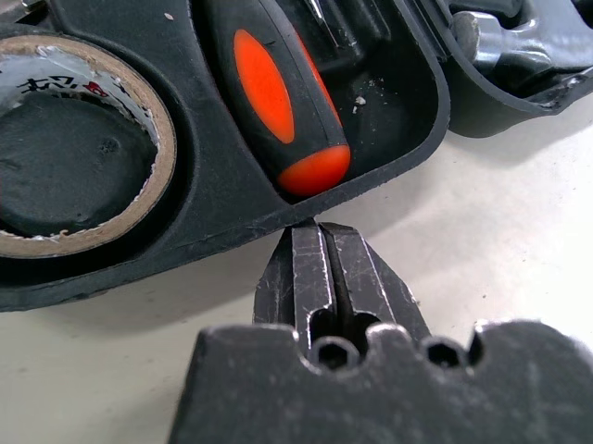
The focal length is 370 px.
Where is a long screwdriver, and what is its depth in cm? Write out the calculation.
Pixel: (287, 116)
Opposite edges: (234, 110), (316, 69)
Span in pixels = sqrt((316 - 234)^2 + (110 - 69)^2) = 92 px
Actual span ≈ 2.7 cm
Depth = focal length * actual span / span in pixels = 370 * 2.7 / 92 = 10.9 cm
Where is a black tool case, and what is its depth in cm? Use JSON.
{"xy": [398, 60], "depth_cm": 12.3}
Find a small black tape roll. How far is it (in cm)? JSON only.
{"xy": [77, 161], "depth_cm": 9.5}
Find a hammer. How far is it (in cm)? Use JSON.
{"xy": [552, 42], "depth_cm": 14.5}
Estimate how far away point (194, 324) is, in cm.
10.3
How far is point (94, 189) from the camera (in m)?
0.093
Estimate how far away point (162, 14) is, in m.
0.101
